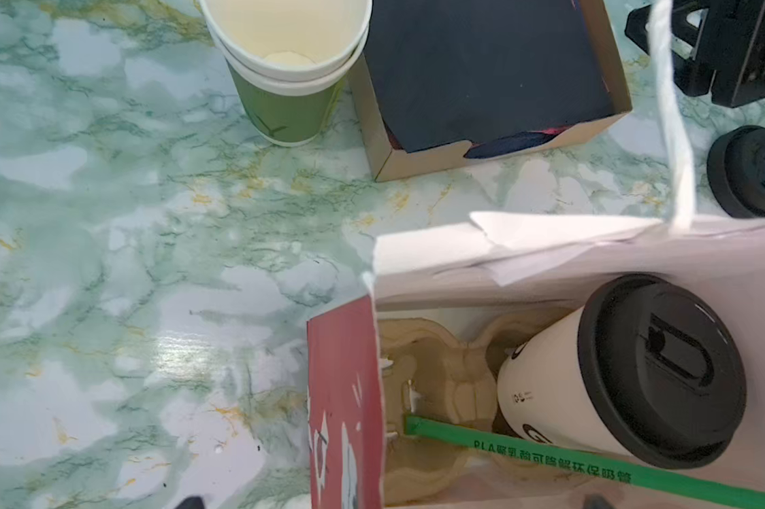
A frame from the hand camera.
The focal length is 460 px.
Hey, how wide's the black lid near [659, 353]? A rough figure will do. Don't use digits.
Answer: eight centimetres
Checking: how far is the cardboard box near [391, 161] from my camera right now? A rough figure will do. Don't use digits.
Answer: thirty-three centimetres
